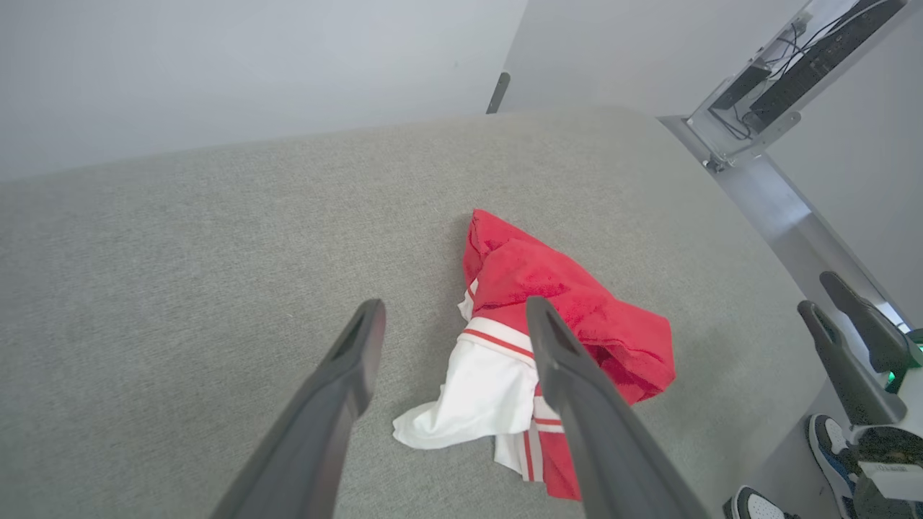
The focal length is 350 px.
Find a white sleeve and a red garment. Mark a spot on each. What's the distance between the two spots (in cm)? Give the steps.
White sleeve: at (482, 408), depth ≈ 22.9 cm
Red garment: at (517, 269), depth ≈ 25.5 cm
Gap in the image plane ≈ 9.3 cm
Depth gap = 25.5 − 22.9 = 2.6 cm
Straight-line distance = √(gap in the image plane² + depth gap²) = √(9.3² + 2.6²) = 9.7 cm
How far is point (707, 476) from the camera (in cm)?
30.9
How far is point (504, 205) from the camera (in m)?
0.386
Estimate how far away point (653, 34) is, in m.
0.836
